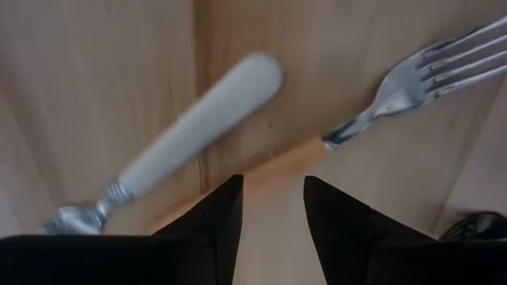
Operator: In this photo, is the gripper on the right or the left side of the white-handled fork at pixel 198,126?
Robot: Right
Operator: Quick one: down or up in the image to get the gripper lined up with the white-handled fork at pixel 198,126?
Robot: Up
Operator: To reach the white-handled fork at pixel 198,126, does the orange fork handle at pixel 276,165 need to go left or right, judging by the image?
Robot: Left
